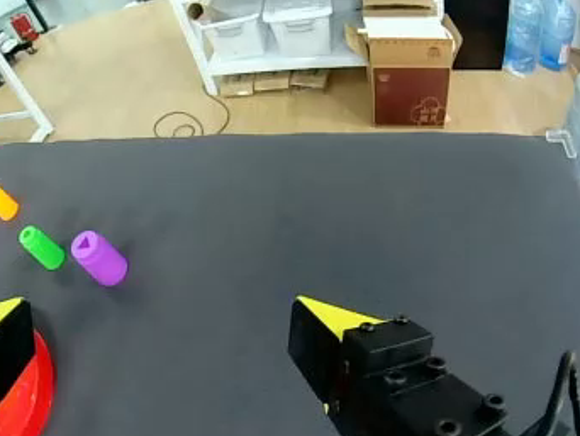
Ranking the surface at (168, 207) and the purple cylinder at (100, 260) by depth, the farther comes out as the surface at (168, 207).
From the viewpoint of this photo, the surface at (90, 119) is 1852 millimetres away.
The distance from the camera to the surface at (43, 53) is 2791 millimetres.
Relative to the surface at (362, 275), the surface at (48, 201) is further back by 102 millimetres.
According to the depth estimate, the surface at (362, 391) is 75 millimetres from the camera.
